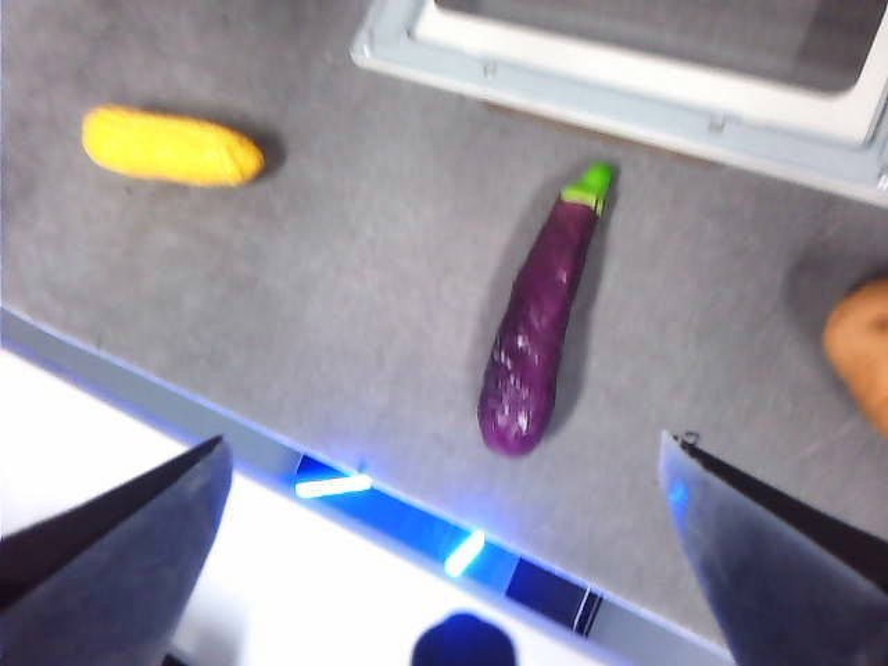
Of the corn cob seen at [172, 144] and the oven door seen at [652, 86], the one in front from the camera's view is the oven door.
Side to side, the width of the corn cob seen at [172, 144] is about 4.2 cm.
The width across the eggplant seen at [543, 322] works out to 3.3 cm.
Straight-line distance, the corn cob seen at [172, 144] to the eggplant seen at [543, 322]: 26.0 cm.
The physical length of the corn cob seen at [172, 144] comes to roughly 12.9 cm.
